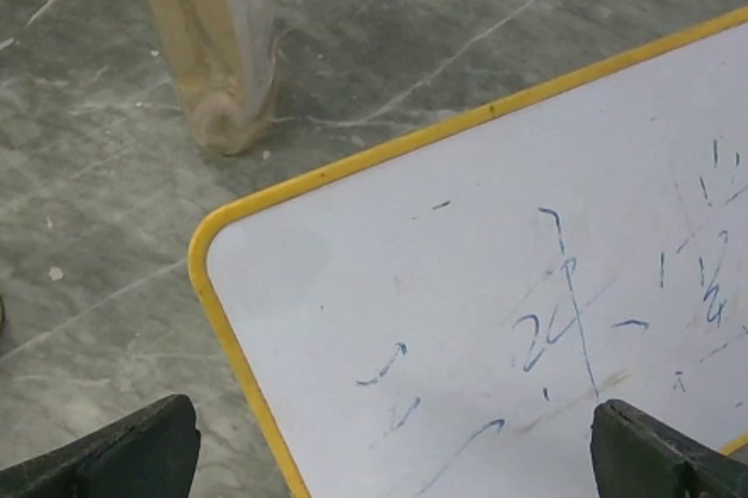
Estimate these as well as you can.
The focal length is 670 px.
Depth-wise, along the approach, the whiteboard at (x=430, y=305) lies in front of the fingers by 9 centimetres.
